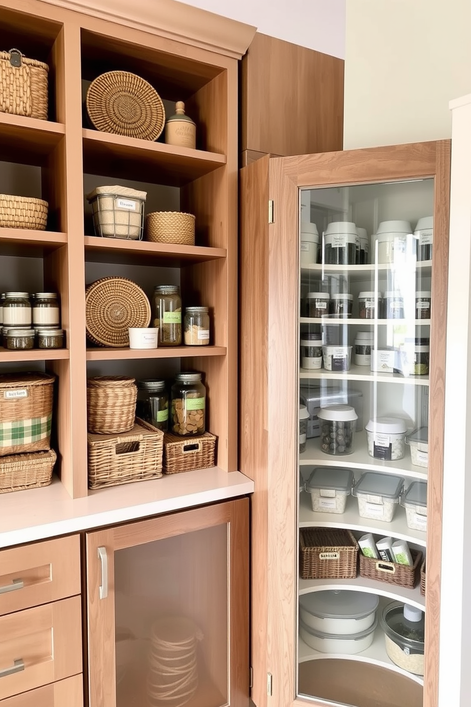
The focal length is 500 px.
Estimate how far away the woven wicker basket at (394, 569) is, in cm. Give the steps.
Opposite edges: (359, 568), (420, 568)
Physical size ≈ 19.4 cm
Apparent size = 420 - 359 = 61 px
Depth = focal length * physical size / apparent size = 500 * 19.4 / 61 = 159.0 cm
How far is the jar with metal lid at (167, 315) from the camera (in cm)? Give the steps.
Opposite edges: (167, 285), (167, 346)
Physical size ≈ 20.8 cm
Apparent size = 346 - 285 = 61 px
Depth = focal length * physical size / apparent size = 500 * 20.8 / 61 = 170.5 cm
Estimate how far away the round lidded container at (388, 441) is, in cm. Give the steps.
Opposite edges: (386, 416), (386, 460)
Physical size ≈ 13.7 cm
Apparent size = 460 - 416 = 44 px
Depth = focal length * physical size / apparent size = 500 * 13.7 / 44 = 155.7 cm
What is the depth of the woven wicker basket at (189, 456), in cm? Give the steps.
Opposite edges: (163, 453), (216, 453)
Physical size ≈ 18.4 cm
Apparent size = 216 - 163 = 53 px
Depth = focal length * physical size / apparent size = 500 * 18.4 / 53 = 173.6 cm
